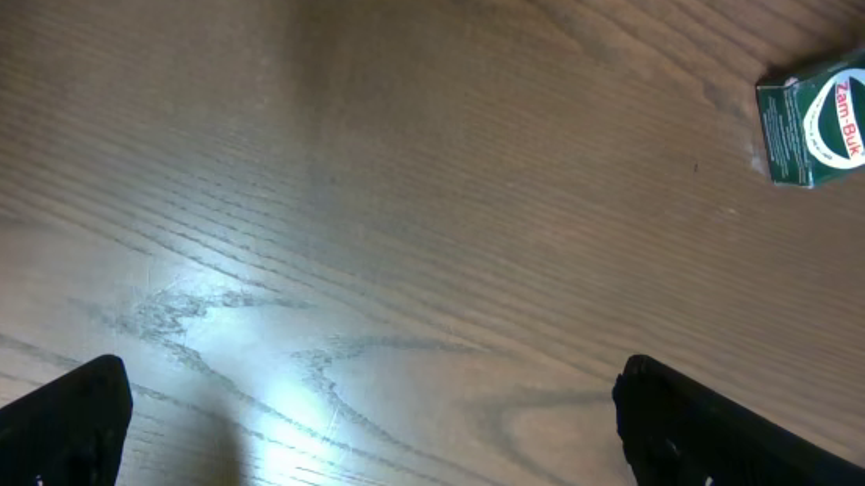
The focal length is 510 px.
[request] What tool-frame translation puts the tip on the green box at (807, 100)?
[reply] 25.1 cm to the right, 0.0 cm up and 21.3 cm forward to get there.
